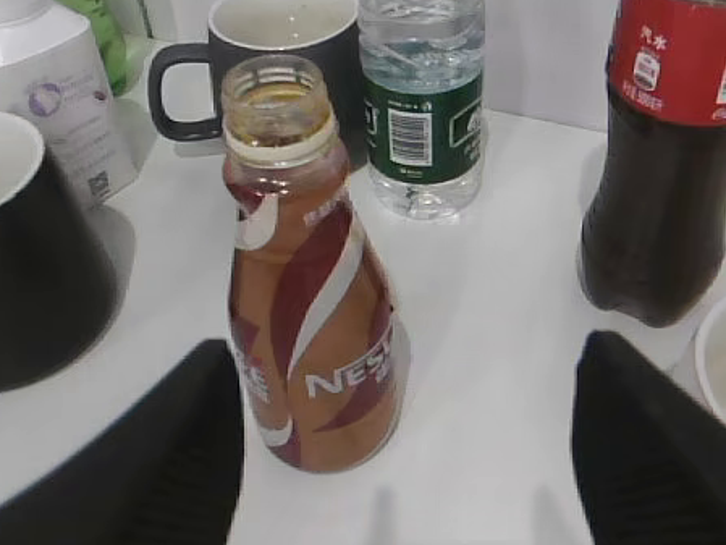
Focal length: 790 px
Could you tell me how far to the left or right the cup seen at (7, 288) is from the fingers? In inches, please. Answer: 5.7 in to the left
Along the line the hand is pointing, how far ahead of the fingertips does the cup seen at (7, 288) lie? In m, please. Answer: 0.161 m
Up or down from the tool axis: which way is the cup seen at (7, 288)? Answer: down
